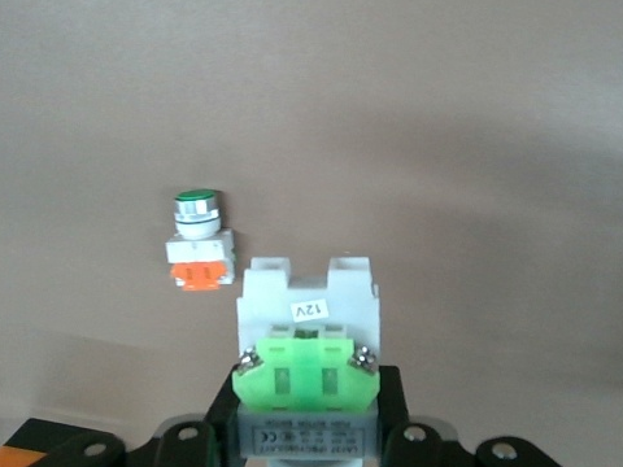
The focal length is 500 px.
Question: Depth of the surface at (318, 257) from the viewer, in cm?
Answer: About 35.7 centimeters from the camera.

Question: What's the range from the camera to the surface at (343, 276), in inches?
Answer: Roughly 5.4 inches from the viewpoint.

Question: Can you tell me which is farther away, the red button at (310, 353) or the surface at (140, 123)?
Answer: Probably the surface at (140, 123).

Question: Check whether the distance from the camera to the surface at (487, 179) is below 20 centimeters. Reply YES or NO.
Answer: NO

